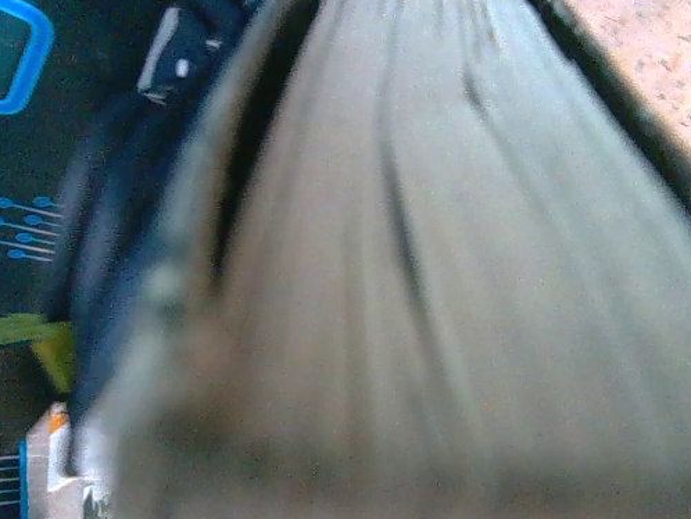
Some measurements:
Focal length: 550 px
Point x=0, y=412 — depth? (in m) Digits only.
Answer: 0.258
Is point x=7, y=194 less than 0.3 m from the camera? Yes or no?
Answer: no
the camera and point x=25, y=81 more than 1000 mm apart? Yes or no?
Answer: no
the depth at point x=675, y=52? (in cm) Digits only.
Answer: 24.5
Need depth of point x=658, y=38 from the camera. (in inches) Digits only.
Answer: 9.9
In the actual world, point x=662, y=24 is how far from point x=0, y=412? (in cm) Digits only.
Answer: 36.2
